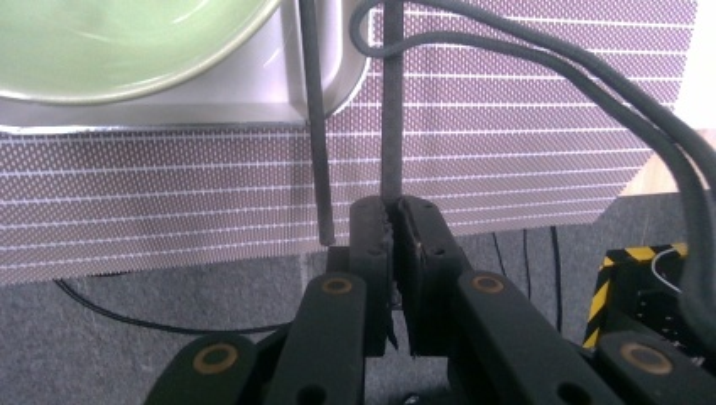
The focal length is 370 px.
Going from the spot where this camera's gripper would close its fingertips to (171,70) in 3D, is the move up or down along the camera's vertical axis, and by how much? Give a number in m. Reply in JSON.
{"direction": "up", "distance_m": 0.038}

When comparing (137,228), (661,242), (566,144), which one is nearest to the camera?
(137,228)

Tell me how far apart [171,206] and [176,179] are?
15mm

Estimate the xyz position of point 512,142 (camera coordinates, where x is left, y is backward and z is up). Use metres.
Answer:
(-0.078, -0.186, 0.031)

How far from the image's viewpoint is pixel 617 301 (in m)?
1.145

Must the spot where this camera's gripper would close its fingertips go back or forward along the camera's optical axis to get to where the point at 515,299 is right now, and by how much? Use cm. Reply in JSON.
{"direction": "back", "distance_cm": 4.6}

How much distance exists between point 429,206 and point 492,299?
0.040 metres

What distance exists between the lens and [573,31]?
17.4 cm

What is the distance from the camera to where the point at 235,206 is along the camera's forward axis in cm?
17.4

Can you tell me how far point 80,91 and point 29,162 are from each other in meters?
0.090

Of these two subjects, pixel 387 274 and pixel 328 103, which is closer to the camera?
pixel 387 274

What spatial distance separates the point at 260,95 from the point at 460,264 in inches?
4.35

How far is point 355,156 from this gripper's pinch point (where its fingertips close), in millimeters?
66

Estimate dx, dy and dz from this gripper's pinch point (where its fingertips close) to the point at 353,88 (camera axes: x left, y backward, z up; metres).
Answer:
(0.010, -0.030, 0.051)

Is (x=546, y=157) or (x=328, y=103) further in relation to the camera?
(x=546, y=157)

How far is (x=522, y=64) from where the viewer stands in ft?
0.569

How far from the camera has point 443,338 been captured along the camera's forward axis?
8.0 cm

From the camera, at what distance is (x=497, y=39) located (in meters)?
0.161

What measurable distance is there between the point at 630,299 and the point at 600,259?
19.1 cm

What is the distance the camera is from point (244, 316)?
0.875m

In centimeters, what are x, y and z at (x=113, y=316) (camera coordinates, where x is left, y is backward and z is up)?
(53.1, -79.3, -24.7)

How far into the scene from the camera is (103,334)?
80.2cm

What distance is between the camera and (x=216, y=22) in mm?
122

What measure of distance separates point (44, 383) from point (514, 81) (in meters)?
1.080

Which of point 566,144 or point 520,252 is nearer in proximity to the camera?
point 566,144

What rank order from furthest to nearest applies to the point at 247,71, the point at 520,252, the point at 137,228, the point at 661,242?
the point at 661,242 > the point at 520,252 > the point at 137,228 > the point at 247,71

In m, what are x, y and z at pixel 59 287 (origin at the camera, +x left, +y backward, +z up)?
(0.620, -0.758, -0.176)
